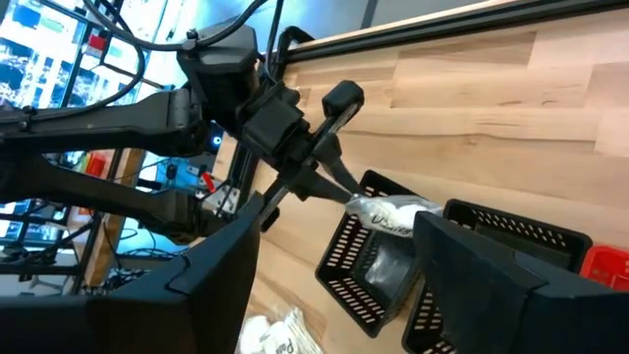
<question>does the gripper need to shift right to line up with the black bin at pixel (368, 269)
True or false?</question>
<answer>true</answer>
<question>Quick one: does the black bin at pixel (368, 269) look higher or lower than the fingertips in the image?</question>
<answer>lower</answer>
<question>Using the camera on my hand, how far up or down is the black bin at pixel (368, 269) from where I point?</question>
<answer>down by 0.205 m</answer>
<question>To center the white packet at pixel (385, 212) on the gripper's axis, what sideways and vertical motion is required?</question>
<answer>right by 0.060 m; down by 0.087 m</answer>
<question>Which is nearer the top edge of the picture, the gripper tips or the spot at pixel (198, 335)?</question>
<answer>the gripper tips</answer>
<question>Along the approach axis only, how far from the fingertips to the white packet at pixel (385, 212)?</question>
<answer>0.182 m</answer>
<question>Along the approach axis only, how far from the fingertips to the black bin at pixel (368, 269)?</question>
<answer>0.250 m</answer>
